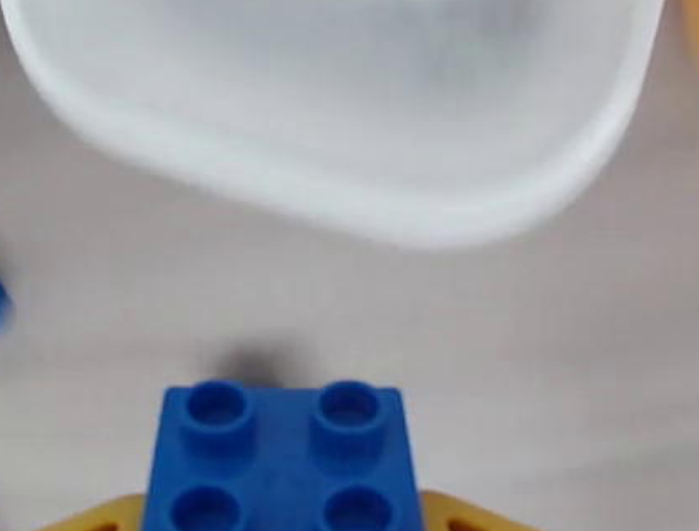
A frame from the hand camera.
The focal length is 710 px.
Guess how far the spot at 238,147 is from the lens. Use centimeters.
15.7
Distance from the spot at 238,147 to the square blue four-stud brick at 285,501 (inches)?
4.0
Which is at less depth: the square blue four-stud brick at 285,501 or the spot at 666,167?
square blue four-stud brick at 285,501
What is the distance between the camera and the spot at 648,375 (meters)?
0.225
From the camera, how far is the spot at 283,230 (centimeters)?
23.3
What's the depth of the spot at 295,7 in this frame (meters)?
0.203
